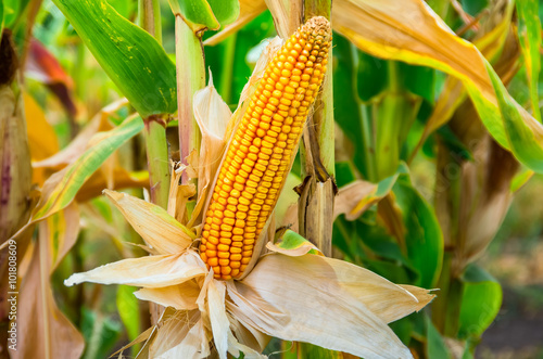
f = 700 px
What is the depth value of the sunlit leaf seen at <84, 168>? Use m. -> 0.562 m
